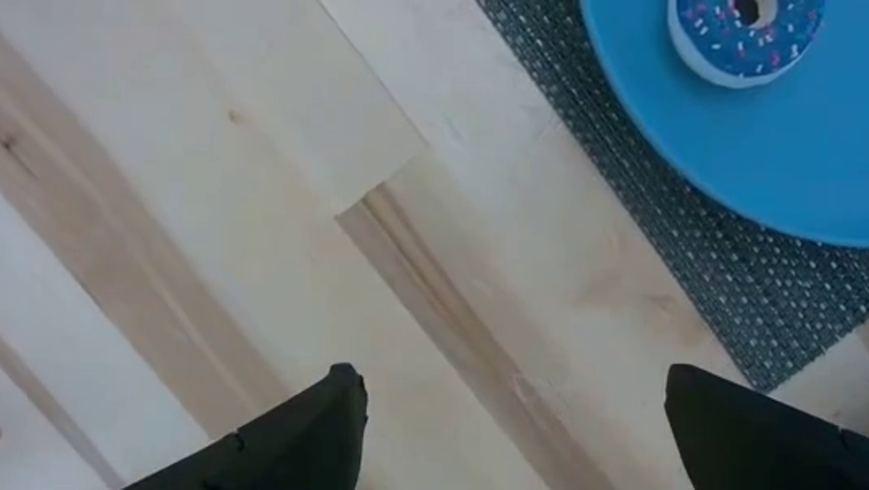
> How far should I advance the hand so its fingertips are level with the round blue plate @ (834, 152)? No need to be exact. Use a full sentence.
Counting only the direction the gripper points, the round blue plate @ (834, 152) is ahead of the jaw tips by 4 inches.
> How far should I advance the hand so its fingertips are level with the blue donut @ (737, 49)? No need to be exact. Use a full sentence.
Counting only the direction the gripper points, the blue donut @ (737, 49) is ahead of the jaw tips by 3 inches.
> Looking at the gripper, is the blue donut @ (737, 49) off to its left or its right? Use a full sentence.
For alignment with the blue donut @ (737, 49), the direction of travel is right.
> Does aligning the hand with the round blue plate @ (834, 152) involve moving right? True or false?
true
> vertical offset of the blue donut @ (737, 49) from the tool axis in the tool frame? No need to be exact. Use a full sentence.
The up/down offset of the blue donut @ (737, 49) from the tool axis, in the gripper's frame, is 3 inches up.
